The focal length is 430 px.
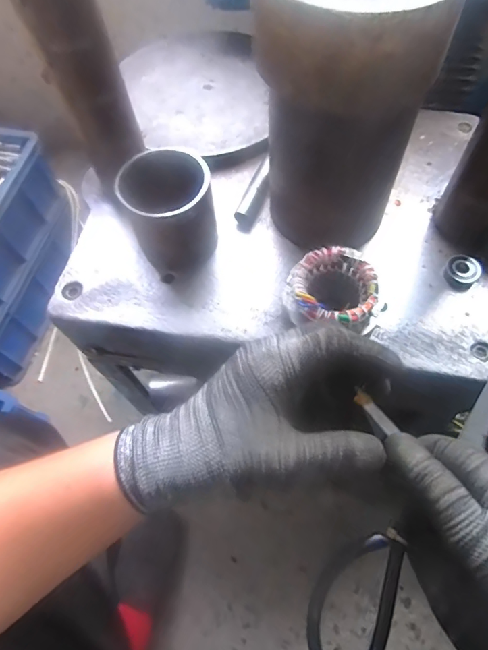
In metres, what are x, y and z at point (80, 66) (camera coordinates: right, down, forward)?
(-0.140, -0.223, 0.362)

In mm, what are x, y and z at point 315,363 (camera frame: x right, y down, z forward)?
(41, 22, 245)

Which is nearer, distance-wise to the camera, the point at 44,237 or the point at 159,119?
the point at 159,119

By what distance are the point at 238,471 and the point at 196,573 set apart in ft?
1.79

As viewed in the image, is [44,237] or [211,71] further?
[44,237]

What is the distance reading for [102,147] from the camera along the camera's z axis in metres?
0.43

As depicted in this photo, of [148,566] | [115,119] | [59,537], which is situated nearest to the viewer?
[59,537]

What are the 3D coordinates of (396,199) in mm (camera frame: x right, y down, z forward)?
(179, -148, 484)

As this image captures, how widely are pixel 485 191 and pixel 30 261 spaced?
29.99 inches

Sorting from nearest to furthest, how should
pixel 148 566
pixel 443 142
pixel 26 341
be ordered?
1. pixel 443 142
2. pixel 148 566
3. pixel 26 341

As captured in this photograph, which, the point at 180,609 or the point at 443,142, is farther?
the point at 180,609

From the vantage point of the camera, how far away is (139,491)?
0.25 meters

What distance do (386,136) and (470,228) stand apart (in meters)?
0.16

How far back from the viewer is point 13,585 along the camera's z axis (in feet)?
0.90

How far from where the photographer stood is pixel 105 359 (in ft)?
1.72

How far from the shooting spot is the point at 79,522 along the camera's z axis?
0.27 m

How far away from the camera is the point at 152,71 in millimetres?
571

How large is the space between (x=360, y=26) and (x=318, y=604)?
0.34 metres

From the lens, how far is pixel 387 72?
0.27 meters

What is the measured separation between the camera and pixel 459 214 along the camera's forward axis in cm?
42.1

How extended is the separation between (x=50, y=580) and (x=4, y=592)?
2.5 cm

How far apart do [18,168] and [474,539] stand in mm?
813

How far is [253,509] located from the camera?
2.318 ft
